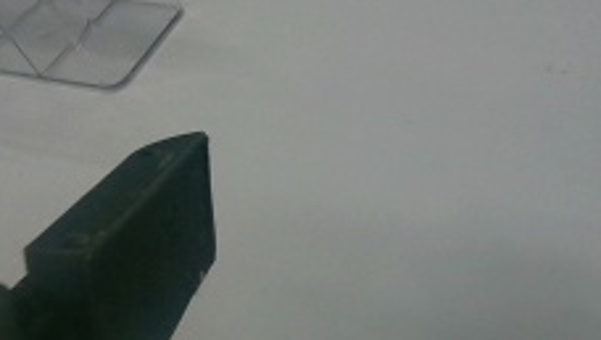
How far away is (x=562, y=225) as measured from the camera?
0.172m

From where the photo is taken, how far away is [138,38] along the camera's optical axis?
0.904 ft

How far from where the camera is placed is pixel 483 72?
21.7 centimetres

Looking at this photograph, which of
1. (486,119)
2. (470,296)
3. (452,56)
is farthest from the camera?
(452,56)

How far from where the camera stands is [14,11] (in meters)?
0.236

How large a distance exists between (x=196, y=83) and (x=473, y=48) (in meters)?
0.117

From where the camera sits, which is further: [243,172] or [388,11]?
[388,11]

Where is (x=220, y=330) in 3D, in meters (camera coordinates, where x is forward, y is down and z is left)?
(0.178, 0.047, 0.023)

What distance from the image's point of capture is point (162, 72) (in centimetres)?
25.7

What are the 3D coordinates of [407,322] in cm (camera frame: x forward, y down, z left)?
(16.6, 4.4, -3.1)

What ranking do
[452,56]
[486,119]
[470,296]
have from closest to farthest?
1. [470,296]
2. [486,119]
3. [452,56]

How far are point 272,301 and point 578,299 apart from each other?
0.295 ft

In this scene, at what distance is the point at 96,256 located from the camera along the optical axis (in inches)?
2.65

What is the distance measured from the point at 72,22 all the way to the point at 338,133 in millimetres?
118

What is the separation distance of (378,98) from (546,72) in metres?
0.066

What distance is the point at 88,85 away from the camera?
0.863ft

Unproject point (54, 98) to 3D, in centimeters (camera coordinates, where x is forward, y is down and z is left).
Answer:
(26.2, -3.1, 10.5)

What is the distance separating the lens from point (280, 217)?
0.198 m

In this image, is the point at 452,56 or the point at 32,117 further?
the point at 32,117

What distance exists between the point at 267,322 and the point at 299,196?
4.5 cm

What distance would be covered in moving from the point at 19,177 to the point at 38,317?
0.186 meters

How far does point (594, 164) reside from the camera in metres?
0.181

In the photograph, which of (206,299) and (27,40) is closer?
(206,299)
